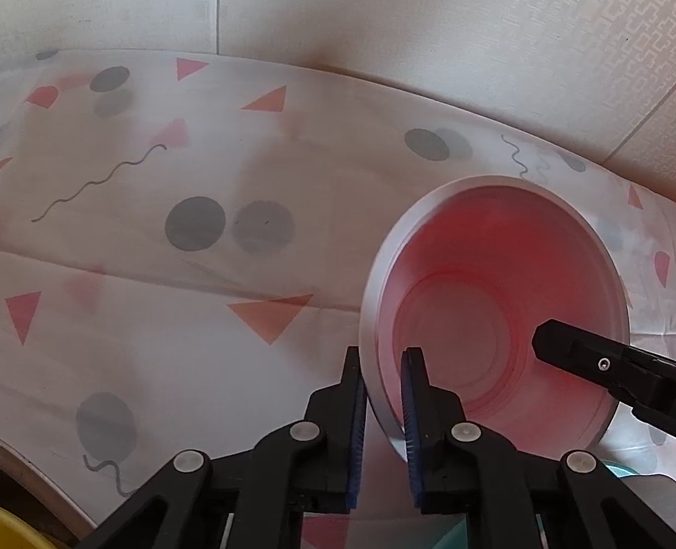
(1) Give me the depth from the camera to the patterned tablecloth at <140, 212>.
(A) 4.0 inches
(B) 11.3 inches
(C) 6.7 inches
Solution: C
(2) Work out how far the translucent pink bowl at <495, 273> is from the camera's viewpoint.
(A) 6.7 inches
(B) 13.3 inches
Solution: A
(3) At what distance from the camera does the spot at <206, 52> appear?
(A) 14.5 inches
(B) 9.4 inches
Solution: B
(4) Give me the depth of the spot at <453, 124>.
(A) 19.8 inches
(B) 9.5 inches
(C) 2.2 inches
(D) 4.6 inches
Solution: B
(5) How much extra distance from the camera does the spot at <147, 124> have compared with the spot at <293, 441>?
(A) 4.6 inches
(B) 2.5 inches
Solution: A
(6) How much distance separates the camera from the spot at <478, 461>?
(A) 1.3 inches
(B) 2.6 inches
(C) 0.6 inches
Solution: B
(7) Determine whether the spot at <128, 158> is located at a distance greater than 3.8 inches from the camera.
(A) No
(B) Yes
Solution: B
